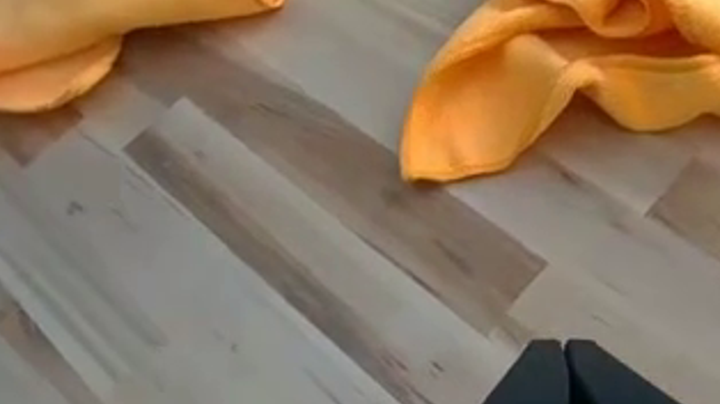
Pixel x=608, y=180 lies at roughly 33.4 centimetres from the camera.
Pixel x=161, y=288 and pixel x=354, y=237 sit about 9.7 centimetres from each other.
From the viewpoint of this photo, pixel x=161, y=288 is 38.1 centimetres away.
Of pixel x=205, y=81 and pixel x=354, y=237, the camera is farther from pixel x=205, y=81.
Pixel x=349, y=363 sits 32.8 centimetres from the camera.
From the lens, pixel x=395, y=177 is about 37.2 centimetres away.
The estimated depth of pixel x=374, y=386 from the camera is 31.9 centimetres.
